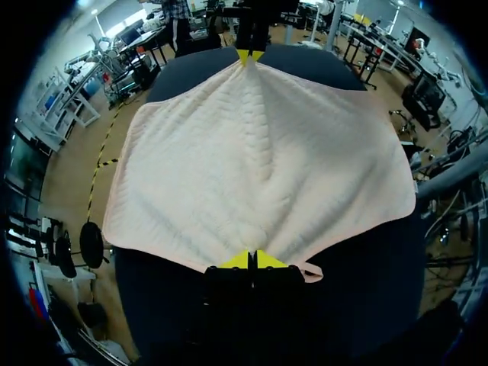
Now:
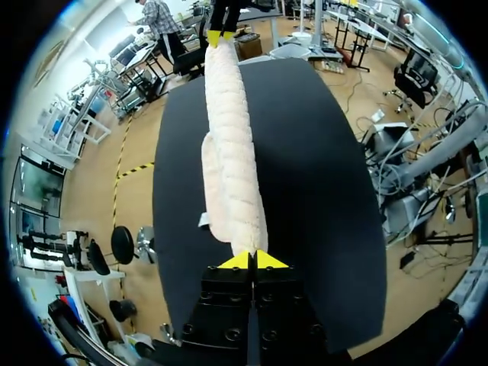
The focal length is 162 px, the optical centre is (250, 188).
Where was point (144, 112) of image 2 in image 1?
[136, 99]
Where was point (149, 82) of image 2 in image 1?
[147, 69]
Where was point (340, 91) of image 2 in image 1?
hidden
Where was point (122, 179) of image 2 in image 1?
[101, 168]
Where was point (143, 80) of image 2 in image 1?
[142, 64]
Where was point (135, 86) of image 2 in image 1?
[132, 70]
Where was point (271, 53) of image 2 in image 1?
hidden
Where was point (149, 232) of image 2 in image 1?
hidden
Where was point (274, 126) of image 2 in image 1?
hidden
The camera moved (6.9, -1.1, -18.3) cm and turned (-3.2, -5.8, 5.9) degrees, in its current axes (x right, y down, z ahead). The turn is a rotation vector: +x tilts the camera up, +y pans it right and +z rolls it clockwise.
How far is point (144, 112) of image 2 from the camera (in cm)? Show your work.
Match in image 1: (136, 99)
Lens distortion: too large to triangulate
Estimated depth ≈ 163.7 cm
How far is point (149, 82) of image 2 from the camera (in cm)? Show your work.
Match in image 1: (147, 69)
Lens distortion: too large to triangulate
Estimated depth ≈ 154.9 cm
